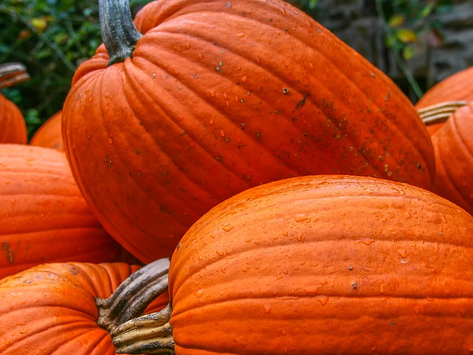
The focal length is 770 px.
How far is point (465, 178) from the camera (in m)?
0.81
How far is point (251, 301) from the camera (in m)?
0.55
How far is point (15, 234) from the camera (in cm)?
75.4
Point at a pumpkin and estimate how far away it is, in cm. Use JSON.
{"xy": [225, 109], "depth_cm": 66.0}
